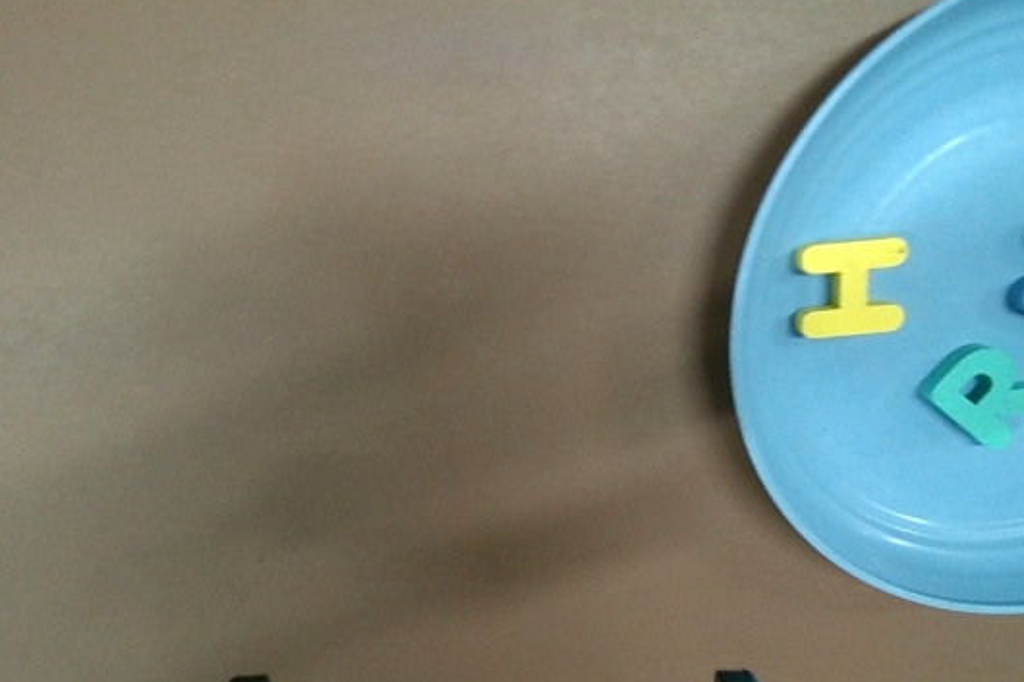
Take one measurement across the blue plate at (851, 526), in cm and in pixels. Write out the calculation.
Actual size ≈ 18.2 cm
Edge pixels: (943, 0), (943, 607)
Apparent size = 607 - 0 = 607 px
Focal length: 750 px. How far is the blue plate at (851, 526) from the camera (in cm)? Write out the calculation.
Depth = focal length * actual size / apparent size = 750 * 18.2 / 607 = 22.5 cm
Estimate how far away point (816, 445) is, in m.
0.246
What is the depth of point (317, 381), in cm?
24.8
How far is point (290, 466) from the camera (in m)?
0.257
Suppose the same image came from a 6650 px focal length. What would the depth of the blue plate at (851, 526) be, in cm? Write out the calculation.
Depth = focal length * actual size / apparent size = 6650 * 18.2 / 607 = 199.4 cm
